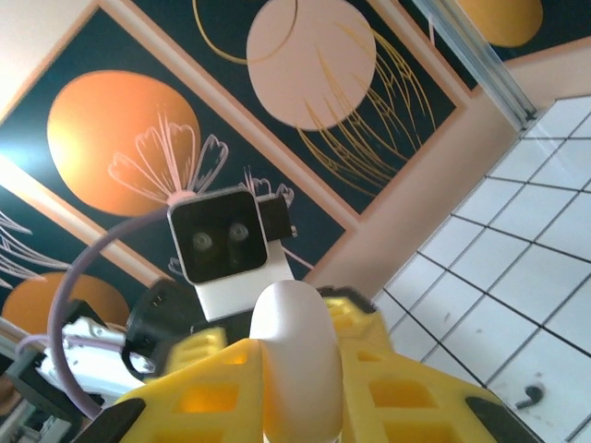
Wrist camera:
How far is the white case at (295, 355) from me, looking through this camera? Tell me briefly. Close to 3.3 in.
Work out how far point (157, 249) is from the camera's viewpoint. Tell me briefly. Somewhere near 28.1 in.
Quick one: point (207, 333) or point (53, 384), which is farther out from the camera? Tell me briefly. Point (53, 384) is farther.
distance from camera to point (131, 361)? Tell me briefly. The camera is 12.8 in from point (131, 361).
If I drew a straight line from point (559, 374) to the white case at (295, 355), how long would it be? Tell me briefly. Straight line: 17.2 in.
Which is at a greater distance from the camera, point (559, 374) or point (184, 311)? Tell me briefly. Looks like point (559, 374).
